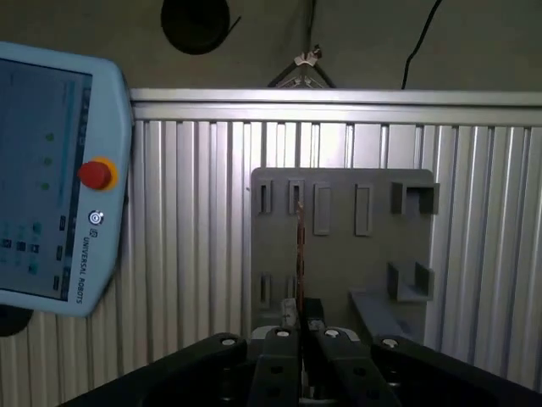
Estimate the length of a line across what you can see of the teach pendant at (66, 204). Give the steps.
Physical size: about 29.2 cm
Endpoints: (66, 52), (66, 315)
Apparent size = 315 - 52 = 263 px
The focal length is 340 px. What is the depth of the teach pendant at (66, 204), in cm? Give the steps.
Distance from the camera = focal length * physical size / apparent size = 340 * 29.2 / 263 = 37.7 cm
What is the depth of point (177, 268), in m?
0.407
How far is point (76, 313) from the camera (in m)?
0.385
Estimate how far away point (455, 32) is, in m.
1.122
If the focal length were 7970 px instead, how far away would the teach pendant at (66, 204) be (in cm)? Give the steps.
Distance from the camera = focal length * physical size / apparent size = 7970 * 29.2 / 263 = 884.9 cm
